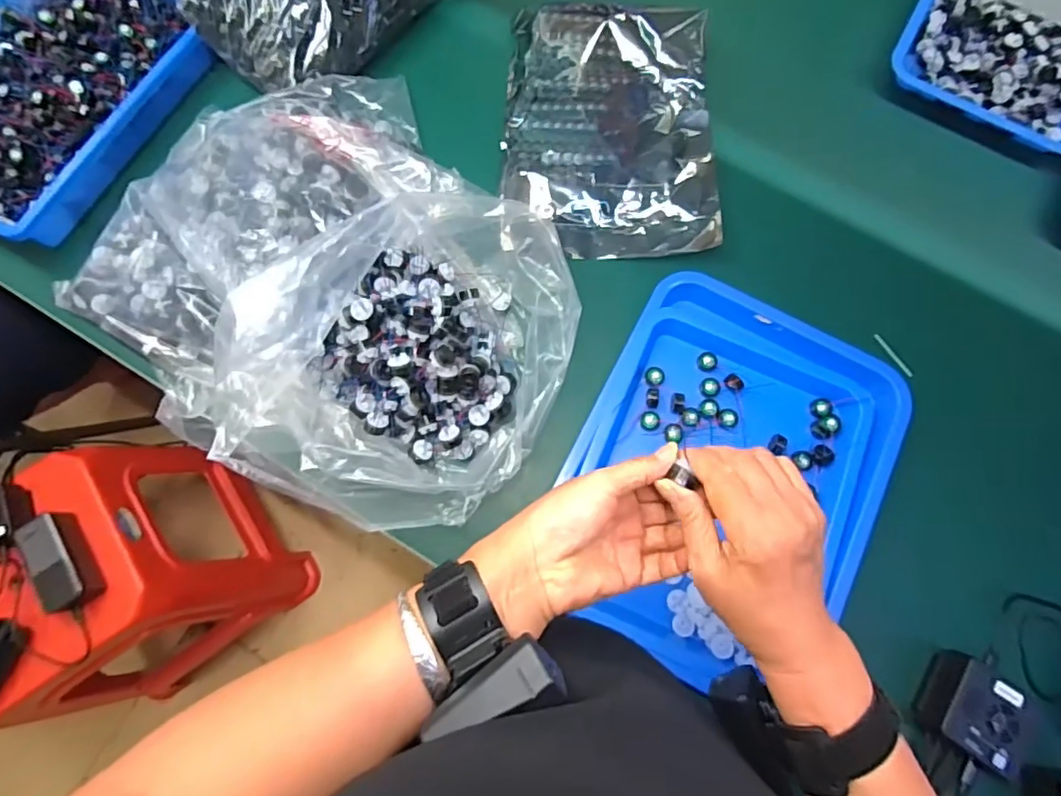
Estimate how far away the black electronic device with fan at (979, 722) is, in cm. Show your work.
Edge pixels: (958, 650), (958, 795)
Real size ≈ 13.4 cm
Apparent size = 795 - 650 = 145 px
Focal length ≈ 580 px
Depth = focal length * real size / apparent size = 580 * 13.4 / 145 = 53.6 cm
